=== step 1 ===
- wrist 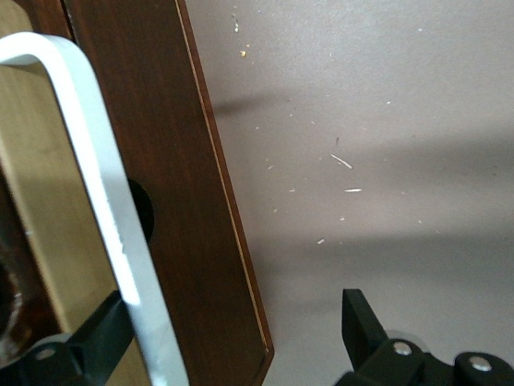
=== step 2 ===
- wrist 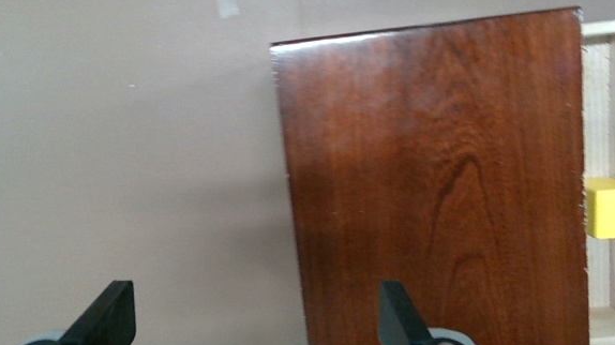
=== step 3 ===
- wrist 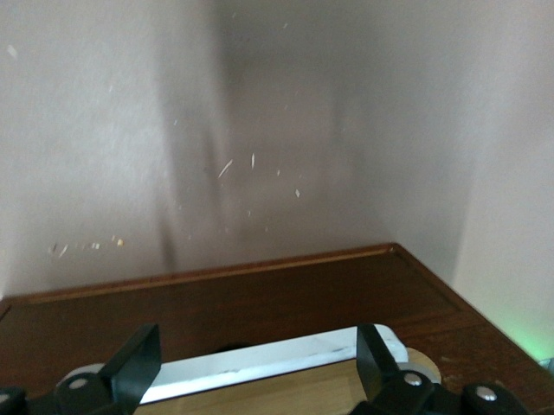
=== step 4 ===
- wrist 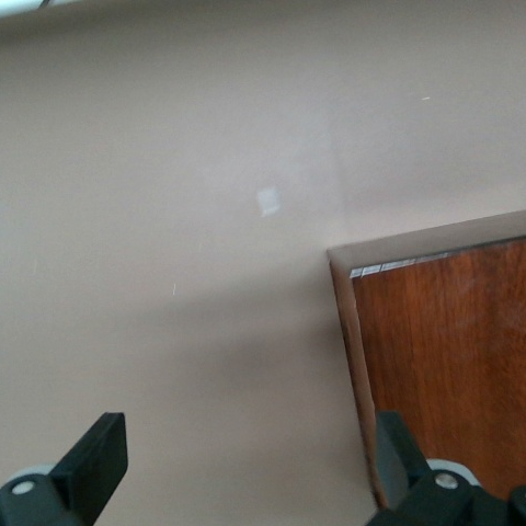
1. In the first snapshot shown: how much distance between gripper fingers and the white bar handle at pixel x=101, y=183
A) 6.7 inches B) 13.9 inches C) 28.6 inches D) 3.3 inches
D
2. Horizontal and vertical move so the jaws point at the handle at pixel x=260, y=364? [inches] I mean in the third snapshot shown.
Right by 0.0 inches; down by 0.5 inches.
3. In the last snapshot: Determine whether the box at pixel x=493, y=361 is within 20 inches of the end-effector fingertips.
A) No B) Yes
B
